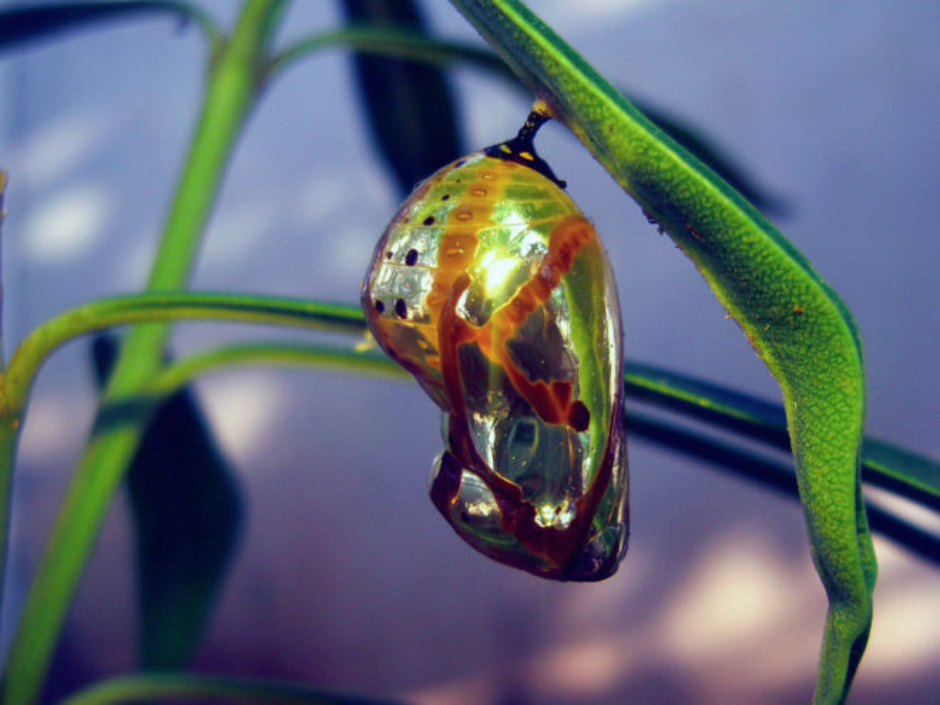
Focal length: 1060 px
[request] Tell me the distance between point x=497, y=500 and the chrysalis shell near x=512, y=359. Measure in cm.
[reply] 0.6 cm
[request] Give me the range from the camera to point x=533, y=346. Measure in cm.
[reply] 4.6 cm
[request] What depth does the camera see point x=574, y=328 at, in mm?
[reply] 46 mm
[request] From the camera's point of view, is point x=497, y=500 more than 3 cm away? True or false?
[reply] True
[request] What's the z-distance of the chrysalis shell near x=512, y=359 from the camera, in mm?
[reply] 46 mm
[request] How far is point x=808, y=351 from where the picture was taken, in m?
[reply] 0.043 m
